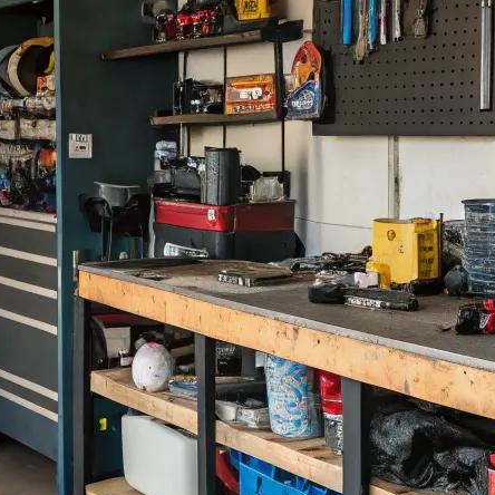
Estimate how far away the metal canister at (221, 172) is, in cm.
335.9
